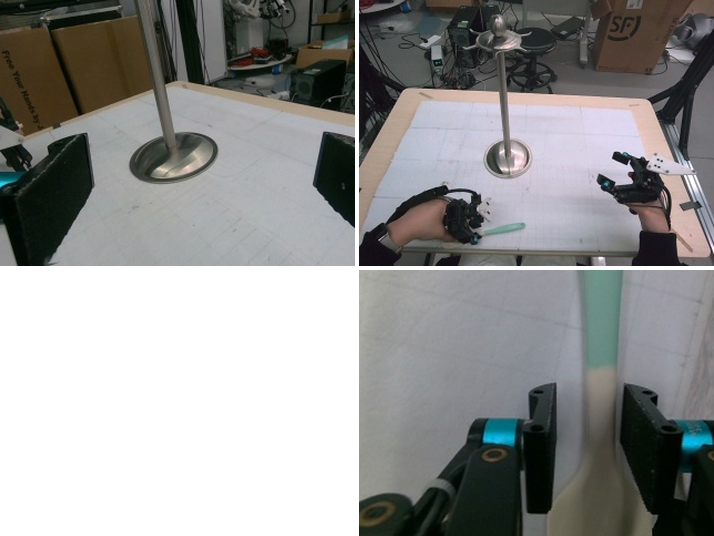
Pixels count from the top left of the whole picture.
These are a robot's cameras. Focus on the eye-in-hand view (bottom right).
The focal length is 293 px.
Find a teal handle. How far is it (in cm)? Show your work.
Pixel: (603, 315)
Endpoints: (582, 300), (620, 300)
Apparent size = 620 - 582 = 38 px
Physical size ≈ 1.4 cm
Distance = focal length · physical size / apparent size = 293 · 1.4 / 38 = 10.8 cm
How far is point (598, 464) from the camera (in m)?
0.097
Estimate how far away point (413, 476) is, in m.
0.109
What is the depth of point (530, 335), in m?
0.106
